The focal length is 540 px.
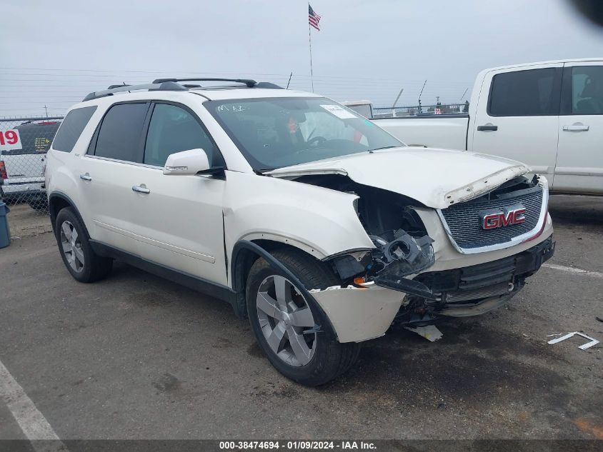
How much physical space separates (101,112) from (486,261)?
12.3 ft

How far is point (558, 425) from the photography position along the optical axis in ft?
9.03

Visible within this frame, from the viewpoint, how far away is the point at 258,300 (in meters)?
3.38

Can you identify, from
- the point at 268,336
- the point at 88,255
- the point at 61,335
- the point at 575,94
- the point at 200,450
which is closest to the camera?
the point at 200,450

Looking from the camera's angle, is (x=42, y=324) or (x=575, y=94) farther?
(x=575, y=94)

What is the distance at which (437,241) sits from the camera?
2862 mm

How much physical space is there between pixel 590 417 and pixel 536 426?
31 centimetres

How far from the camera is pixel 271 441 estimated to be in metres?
2.79

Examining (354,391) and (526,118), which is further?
(526,118)

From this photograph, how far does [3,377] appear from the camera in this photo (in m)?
3.70

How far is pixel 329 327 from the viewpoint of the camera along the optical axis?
114 inches

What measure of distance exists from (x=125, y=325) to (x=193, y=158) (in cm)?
177

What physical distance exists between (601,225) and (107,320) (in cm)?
579

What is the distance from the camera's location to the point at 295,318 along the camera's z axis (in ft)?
10.3

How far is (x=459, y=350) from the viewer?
3.60 m

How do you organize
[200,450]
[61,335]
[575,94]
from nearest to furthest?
1. [200,450]
2. [61,335]
3. [575,94]

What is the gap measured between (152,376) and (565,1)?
4.17 metres

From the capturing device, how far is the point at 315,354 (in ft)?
10.1

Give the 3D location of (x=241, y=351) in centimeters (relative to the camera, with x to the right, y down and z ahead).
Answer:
(-42, 89, 383)

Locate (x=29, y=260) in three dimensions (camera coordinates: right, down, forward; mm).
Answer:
(-3435, 433, 6791)

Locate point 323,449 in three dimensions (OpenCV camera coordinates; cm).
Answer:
(11, 113, 271)

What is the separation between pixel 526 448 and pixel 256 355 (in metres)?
1.82

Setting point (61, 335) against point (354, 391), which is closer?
point (354, 391)
